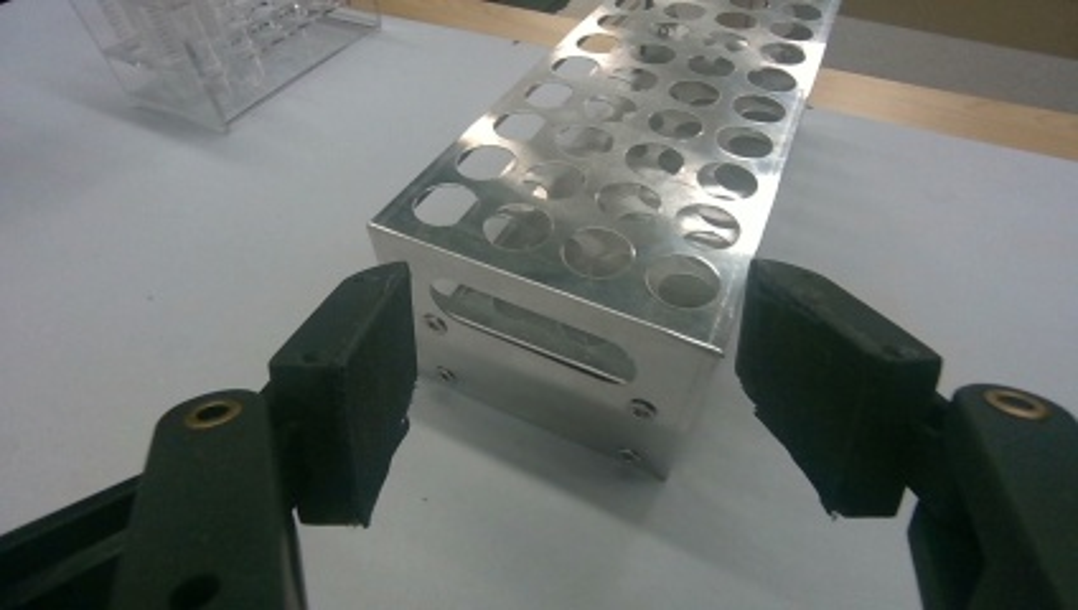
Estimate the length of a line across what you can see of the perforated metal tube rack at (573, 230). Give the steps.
Real size ~ 10.0 cm
Edges: (467, 132), (759, 243)
Size in pixels = sqrt((759 - 467)**2 + (243 - 132)**2) = 312 px
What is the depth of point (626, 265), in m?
0.144
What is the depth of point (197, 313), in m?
0.231
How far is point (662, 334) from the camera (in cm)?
13.3
